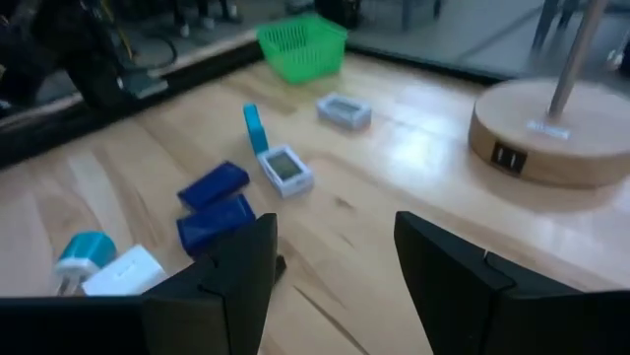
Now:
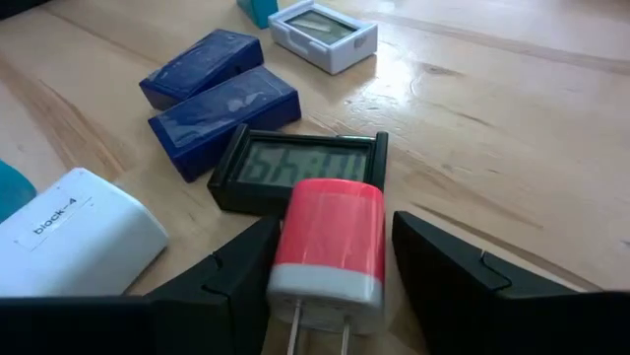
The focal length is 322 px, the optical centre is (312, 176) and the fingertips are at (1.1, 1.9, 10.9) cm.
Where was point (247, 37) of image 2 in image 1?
[240, 171]
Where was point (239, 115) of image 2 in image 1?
[221, 227]
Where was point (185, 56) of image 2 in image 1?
[203, 181]
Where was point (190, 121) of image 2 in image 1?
[197, 225]
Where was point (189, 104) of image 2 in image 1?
[198, 214]
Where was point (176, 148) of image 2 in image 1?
[186, 240]
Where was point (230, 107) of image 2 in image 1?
[218, 220]
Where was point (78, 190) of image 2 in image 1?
[136, 257]
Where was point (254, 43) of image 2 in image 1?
[243, 175]
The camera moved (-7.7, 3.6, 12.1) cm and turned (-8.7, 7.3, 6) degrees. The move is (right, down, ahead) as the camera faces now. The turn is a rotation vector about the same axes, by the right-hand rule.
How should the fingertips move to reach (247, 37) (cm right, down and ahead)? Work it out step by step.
In image 1: (240, 171)
Lens distortion: small
Without the rotation = (240, 171) rotated by (8.7, -7.3, -6) degrees = (191, 131)
Shift in y = 131 - 37 = 94 px
Pixels from centre = 131 - 176 = -45 px
Depth = (focal length · move down - pixels from centre · move ahead) / shift = (322 · 3.6 - (-45) · 12.1) / 94 = (1159.2 - (-544.5)) / 94 = 1703.7 / 94 = 18.1 cm
Right of the camera = (x - centre x) · depth / focal length = (247 - 312) · 18.1 / 322 = -3.7 cm
Down from the camera = (y - centre y) · depth / focal length = (37 - 176) · 18.1 / 322 = -7.8 cm
Offset = (right, down, depth) - fingertips = (-3.7, -7.8, 18.1) - (1.1, 1.9, 10.9) = (-4.8, -9.7, 7.2) cm
Between the fingers? no
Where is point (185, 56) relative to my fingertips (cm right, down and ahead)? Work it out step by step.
In image 1: (203, 181)
Lens distortion: small
Without the rotation = (203, 181) rotated by (8.7, -7.3, -6) degrees = (153, 145)
Shift in y = 145 - 56 = 89 px
Pixels from centre = 145 - 176 = -31 px
Depth = (focal length · move down - pixels from centre · move ahead) / shift = (322 · 3.6 - (-31) · 12.1) / 89 = (1159.2 - (-375.1)) / 89 = 1534.3 / 89 = 17.2 cm
Right of the camera = (x - centre x) · depth / focal length = (185 - 312) · 17.2 / 322 = -6.8 cm
Down from the camera = (y - centre y) · depth / focal length = (56 - 176) · 17.2 / 322 = -6.4 cm
Offset = (right, down, depth) - fingertips = (-6.8, -6.4, 17.2) - (1.1, 1.9, 10.9) = (-7.9, -8.3, 6.3) cm
Between the fingers? no
